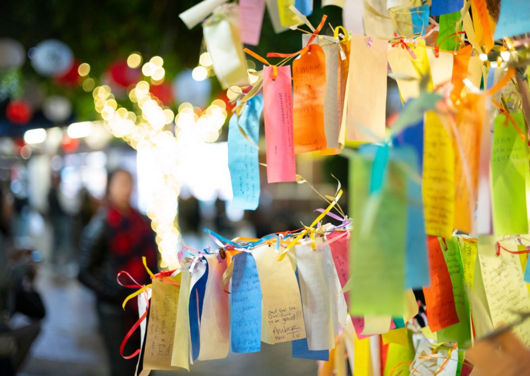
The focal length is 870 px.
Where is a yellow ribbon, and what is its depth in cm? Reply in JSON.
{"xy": [311, 227], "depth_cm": 130.0}
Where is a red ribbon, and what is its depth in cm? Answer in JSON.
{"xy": [137, 322], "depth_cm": 131.7}
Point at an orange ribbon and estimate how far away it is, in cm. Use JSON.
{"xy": [306, 45], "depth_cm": 126.8}
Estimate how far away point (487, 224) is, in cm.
101.0
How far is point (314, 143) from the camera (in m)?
1.27
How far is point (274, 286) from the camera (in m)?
1.26
